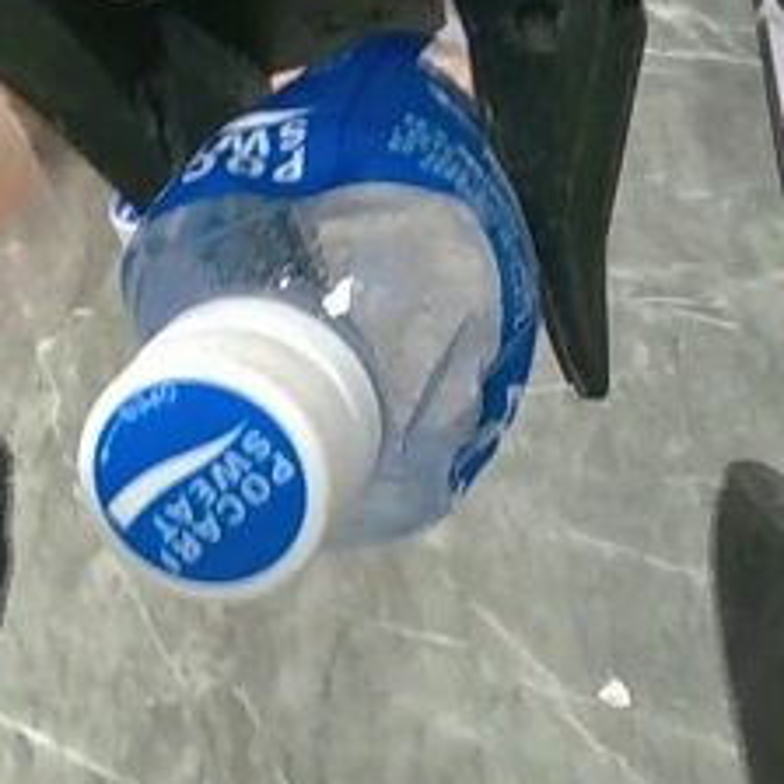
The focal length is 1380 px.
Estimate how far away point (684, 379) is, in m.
0.485
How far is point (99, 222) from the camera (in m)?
0.581
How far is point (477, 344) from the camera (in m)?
0.185
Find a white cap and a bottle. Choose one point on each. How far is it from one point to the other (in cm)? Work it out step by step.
White cap: pixel (229, 442), depth ≈ 14.7 cm
Bottle: pixel (330, 281), depth ≈ 18.1 cm
Offset in the image plane ≈ 2.0 cm
Depth offset = 18.1 − 14.7 = 3.4 cm
Distance = √(offset in the image plane² + depth offset²) = √(2.0² + 3.4²) = 3.9 cm
